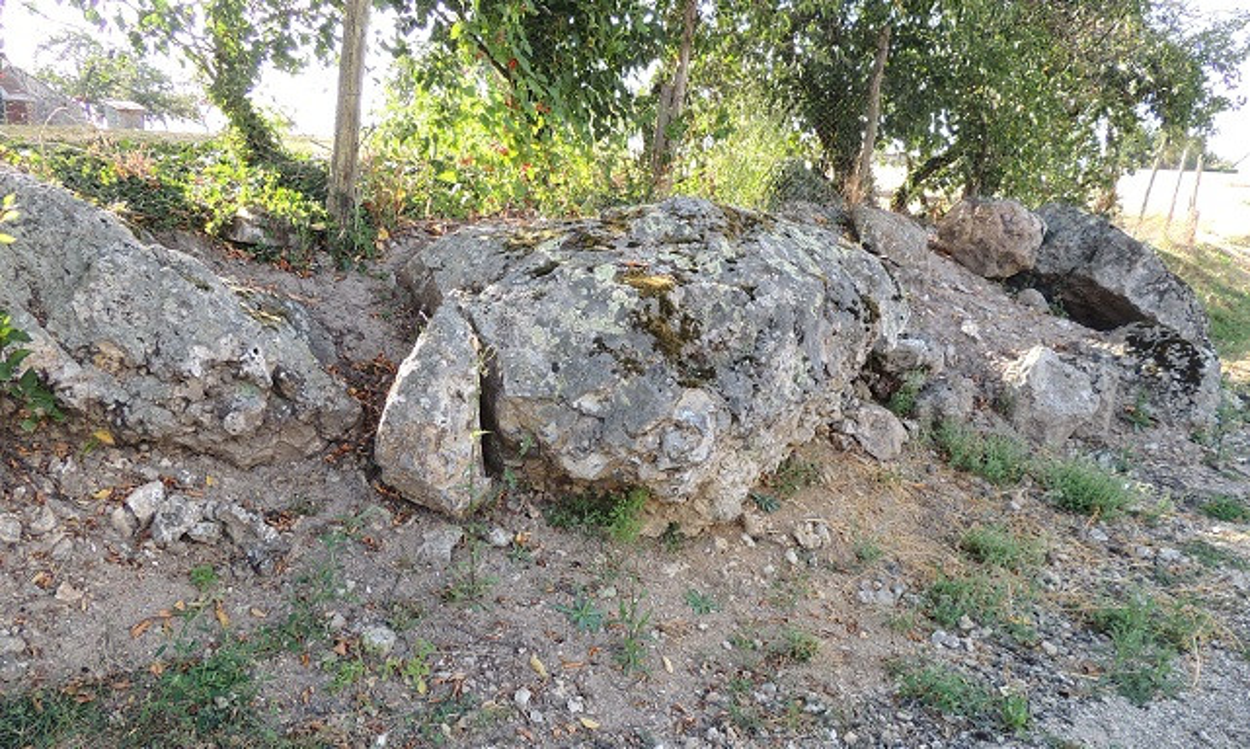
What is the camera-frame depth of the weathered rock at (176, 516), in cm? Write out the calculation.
Edges: (153, 540), (195, 500)
Physical size across the line of sight ≈ 25.5 cm
Size in the image = √((195 - 153)² + (540 - 500)²) = 58 px
Focal length ≈ 770 px
Depth = focal length · physical size / size in the image = 770 · 25.5 / 58 = 338.5 cm
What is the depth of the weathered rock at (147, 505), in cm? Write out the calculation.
Edges: (163, 483), (131, 515)
Physical size across the line of sight ≈ 19.7 cm
Size in the image = √((163 - 131)² + (515 - 483)²) = 45 px
Depth = focal length · physical size / size in the image = 770 · 19.7 / 45 = 337.1 cm
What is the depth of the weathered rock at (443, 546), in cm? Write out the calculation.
Edges: (418, 560), (461, 528)
Physical size across the line of sight ≈ 25.8 cm
Size in the image = √((461 - 418)² + (560 - 528)²) = 54 px
Depth = focal length · physical size / size in the image = 770 · 25.8 / 54 = 367.9 cm
